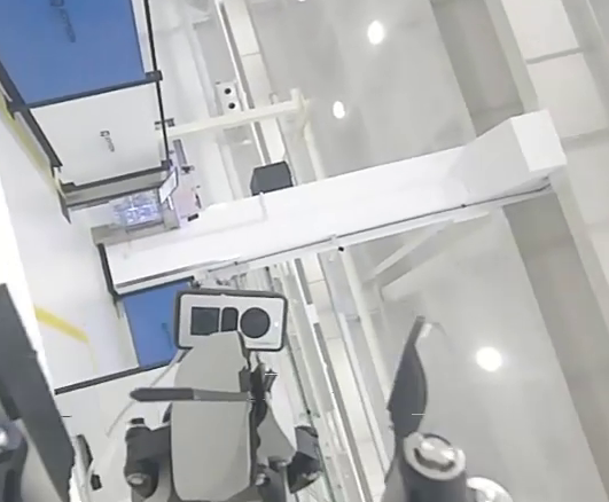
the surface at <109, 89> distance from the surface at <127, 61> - 0.3m
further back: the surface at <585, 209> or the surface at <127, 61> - the surface at <585, 209>
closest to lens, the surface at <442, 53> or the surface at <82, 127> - the surface at <82, 127>
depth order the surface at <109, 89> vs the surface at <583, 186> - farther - the surface at <583, 186>
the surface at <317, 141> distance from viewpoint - 6.3m
